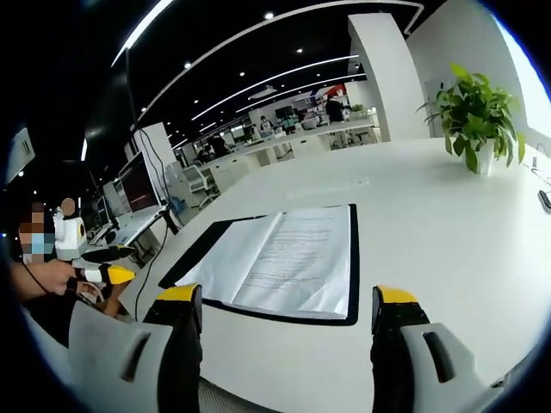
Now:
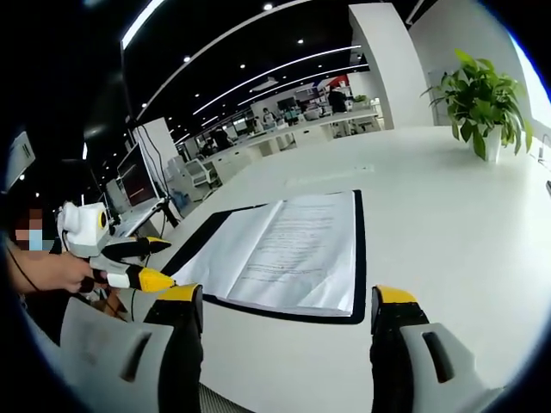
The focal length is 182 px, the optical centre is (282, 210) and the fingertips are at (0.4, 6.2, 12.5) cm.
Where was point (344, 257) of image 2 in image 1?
[340, 267]
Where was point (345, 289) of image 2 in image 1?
[341, 295]
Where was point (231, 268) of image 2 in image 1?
[235, 276]
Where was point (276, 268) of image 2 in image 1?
[278, 276]
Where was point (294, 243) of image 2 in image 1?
[293, 253]
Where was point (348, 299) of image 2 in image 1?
[343, 304]
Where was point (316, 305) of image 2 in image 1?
[315, 309]
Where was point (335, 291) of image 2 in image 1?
[331, 297]
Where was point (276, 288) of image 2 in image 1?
[279, 295]
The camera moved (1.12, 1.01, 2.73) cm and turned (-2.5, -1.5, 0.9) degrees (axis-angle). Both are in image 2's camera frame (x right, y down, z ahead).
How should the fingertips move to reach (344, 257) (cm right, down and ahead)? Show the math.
In image 1: (340, 267)
Lens distortion: small
Corrected for the turn = (340, 267) rotated by (2.5, 1.5, -0.9) degrees = (345, 258)
Parallax in x = 345 − 344 = 1 px, too small to triangulate
Depth by eye ≈ 24.3 cm
Right of the camera ≈ 8.8 cm
Down from the camera ≈ 6.8 cm
From the fingertips = (right, down, depth) − fingertips = (8.8, 6.8, 24.3) − (0.4, 6.2, 12.5) = (8.4, 0.6, 11.8) cm
Is that point where the fingertips would close? no
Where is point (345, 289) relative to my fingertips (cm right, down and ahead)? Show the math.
In image 1: (341, 295)
Lens distortion: too large to triangulate
Depth by eye ≈ 19.8 cm
Right of the camera ≈ 7.7 cm
Down from the camera ≈ 9.7 cm
From the fingertips = (right, down, depth) − fingertips = (7.7, 9.7, 19.8) − (0.4, 6.2, 12.5) = (7.3, 3.5, 7.3) cm
Is that point where the fingertips would close? no
